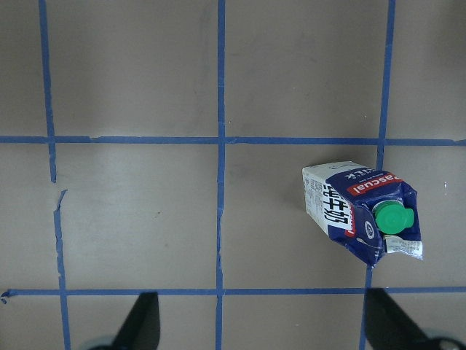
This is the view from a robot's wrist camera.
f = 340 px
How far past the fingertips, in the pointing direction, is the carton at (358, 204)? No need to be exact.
17cm

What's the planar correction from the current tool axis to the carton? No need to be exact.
11cm right, 1cm up

